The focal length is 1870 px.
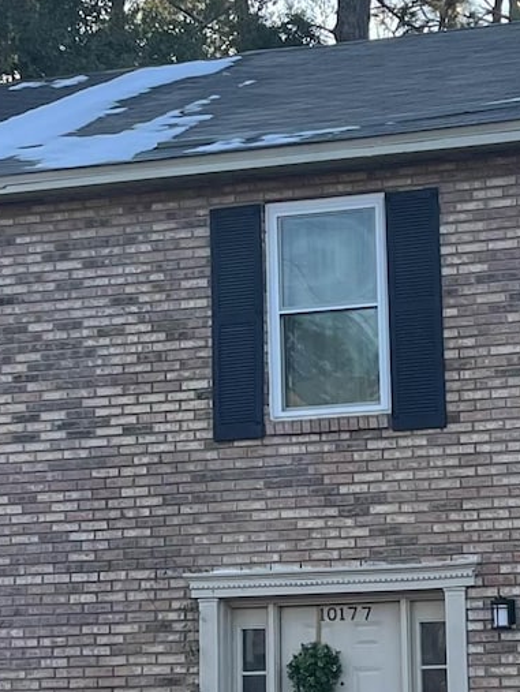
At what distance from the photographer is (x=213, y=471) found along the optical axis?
12486 millimetres

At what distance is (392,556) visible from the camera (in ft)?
39.4

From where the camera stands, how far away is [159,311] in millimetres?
12798

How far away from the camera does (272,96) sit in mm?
14583

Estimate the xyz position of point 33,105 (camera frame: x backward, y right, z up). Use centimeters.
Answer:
(-1637, -197, 209)

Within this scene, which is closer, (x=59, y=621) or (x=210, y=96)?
(x=59, y=621)

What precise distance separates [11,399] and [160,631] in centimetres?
195

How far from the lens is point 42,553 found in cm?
1279

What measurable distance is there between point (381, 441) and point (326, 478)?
0.44 meters

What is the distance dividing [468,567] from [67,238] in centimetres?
367

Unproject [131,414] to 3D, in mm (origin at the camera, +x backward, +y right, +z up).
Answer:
(-12752, -868, -462)

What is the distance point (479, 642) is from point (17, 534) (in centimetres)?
328

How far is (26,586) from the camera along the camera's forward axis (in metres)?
12.8

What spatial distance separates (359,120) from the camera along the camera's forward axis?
1267 centimetres

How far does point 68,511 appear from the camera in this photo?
12777 mm

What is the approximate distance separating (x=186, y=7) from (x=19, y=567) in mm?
14526

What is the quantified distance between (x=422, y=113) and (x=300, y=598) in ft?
10.8

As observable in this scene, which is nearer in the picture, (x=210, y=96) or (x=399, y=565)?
(x=399, y=565)

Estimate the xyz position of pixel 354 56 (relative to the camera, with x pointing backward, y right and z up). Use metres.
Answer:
(-16.06, 0.81, 2.49)

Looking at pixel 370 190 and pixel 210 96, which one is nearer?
pixel 370 190

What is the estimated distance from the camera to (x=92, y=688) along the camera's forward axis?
1250 centimetres
